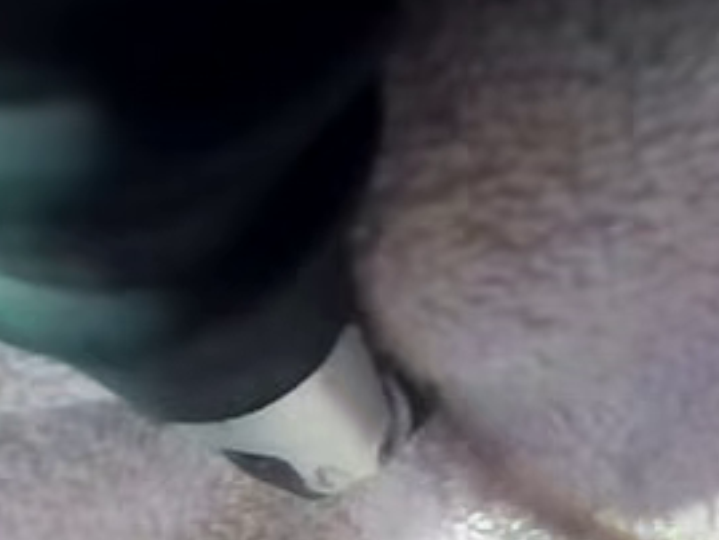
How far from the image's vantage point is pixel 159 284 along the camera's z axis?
0.074 m

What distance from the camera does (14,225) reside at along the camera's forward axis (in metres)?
0.054

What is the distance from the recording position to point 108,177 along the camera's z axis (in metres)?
0.051

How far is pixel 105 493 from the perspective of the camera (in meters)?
0.106

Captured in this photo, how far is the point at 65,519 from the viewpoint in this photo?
0.106 meters

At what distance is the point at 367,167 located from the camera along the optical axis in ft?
0.273

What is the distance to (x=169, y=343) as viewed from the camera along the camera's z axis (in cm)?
8.1

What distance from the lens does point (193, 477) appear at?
10.6cm

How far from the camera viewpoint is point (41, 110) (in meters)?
0.048
